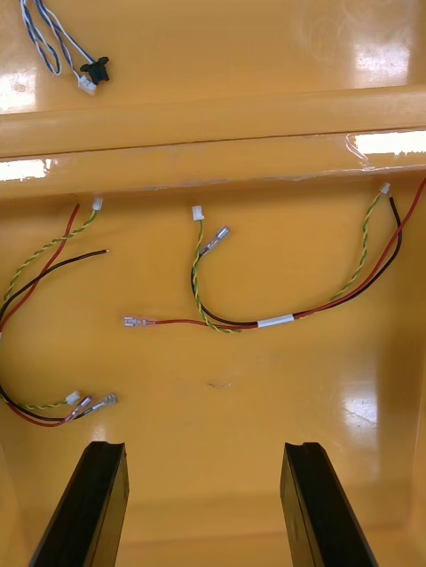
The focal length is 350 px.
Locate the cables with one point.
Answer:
[256,324]

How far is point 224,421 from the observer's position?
0.801 feet

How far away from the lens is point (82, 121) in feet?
0.439

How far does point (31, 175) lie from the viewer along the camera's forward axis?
0.452 feet

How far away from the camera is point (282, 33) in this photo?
7.17 inches

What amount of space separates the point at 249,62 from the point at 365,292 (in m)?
0.151

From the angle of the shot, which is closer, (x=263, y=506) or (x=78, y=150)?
(x=78, y=150)

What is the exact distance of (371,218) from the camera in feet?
0.690

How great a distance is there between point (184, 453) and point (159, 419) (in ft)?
0.109

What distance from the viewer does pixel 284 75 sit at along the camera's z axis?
0.616 ft

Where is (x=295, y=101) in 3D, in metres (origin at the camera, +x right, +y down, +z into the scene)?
(0.034, -0.070, 0.134)

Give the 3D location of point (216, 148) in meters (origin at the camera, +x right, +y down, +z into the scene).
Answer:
(0.004, -0.053, 0.136)

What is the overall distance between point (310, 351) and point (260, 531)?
158 millimetres

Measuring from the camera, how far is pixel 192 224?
0.208 metres

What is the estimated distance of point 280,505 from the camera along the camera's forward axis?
0.267 meters

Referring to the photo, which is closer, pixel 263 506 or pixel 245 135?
pixel 245 135

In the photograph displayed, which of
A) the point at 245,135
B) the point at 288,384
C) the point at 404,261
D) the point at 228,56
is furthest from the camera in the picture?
the point at 288,384

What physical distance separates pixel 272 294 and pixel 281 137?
10.7cm
